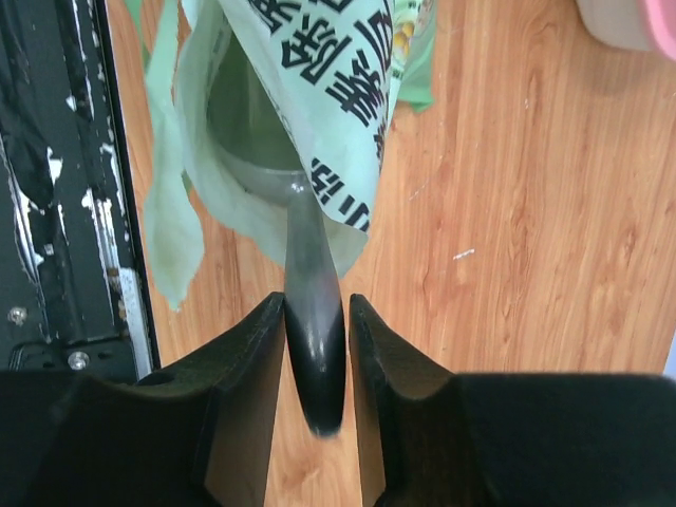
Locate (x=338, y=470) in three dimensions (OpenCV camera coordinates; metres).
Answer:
(0.004, 0.236, 0.439)

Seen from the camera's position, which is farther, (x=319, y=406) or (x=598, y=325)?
(x=598, y=325)

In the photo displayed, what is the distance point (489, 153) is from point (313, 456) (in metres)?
0.351

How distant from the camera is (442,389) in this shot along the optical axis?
4.1 cm

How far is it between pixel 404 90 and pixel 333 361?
278 millimetres

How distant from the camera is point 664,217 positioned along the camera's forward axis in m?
0.524

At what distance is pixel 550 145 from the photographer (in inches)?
16.46

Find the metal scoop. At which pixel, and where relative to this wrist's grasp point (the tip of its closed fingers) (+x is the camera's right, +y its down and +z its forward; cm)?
(315, 350), offset (0.1, 0.9, -3.0)

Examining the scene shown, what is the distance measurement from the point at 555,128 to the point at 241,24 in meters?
0.374

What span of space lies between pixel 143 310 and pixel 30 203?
0.345ft

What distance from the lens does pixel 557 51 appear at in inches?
15.26

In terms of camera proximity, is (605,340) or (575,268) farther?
(605,340)

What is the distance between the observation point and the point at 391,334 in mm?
104

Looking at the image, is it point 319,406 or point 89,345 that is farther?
point 89,345

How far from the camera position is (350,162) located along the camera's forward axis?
0.494ft

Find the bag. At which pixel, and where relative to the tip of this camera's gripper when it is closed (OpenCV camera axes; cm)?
[318,63], offset (0.0, -8.9, 0.4)

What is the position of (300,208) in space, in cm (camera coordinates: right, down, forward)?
(-1.4, -1.7, 16.6)

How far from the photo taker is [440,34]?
0.340 meters

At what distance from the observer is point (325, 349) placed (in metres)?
0.120
